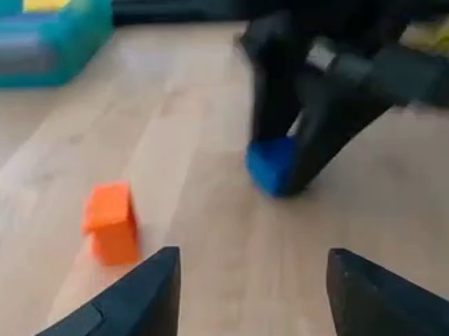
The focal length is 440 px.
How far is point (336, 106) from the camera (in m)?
0.21
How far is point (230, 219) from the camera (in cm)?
25.7
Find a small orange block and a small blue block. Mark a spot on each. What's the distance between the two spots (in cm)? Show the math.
Small orange block: at (109, 225), depth: about 22.0 cm
Small blue block: at (270, 154), depth: about 27.1 cm
Difference across the image: about 9.5 cm
Depth difference = 27.1 - 22.0 = 5.1 cm
Straight-line distance = sqrt(difference across the image^2 + depth difference^2) = sqrt(9.5^2 + 5.1^2) = 10.8 cm
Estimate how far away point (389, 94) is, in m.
0.17
